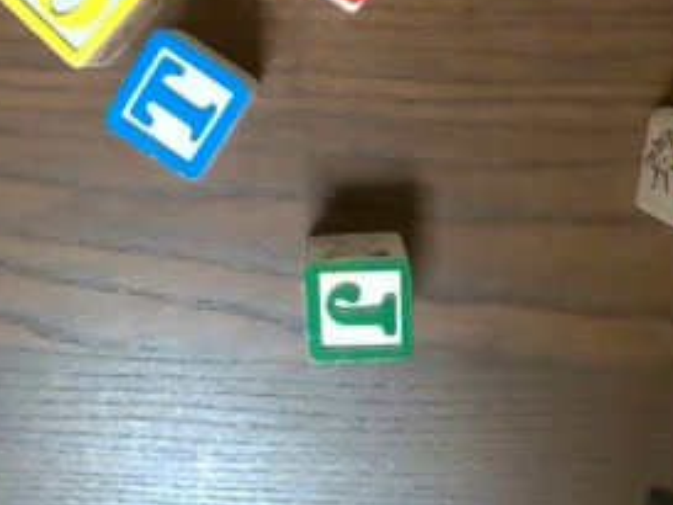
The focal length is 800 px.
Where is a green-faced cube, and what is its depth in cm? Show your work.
Pixel: (356, 272)
Edges: (304, 300), (410, 296)
Span in pixels = sqrt((410 - 304)**2 + (300 - 296)**2) = 106 px
True span ~ 3.0 cm
Distance = focal length * true span / span in pixels = 800 * 3.0 / 106 = 22.6 cm
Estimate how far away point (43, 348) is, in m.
0.269
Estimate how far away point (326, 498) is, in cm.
27.7
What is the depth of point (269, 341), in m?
0.262
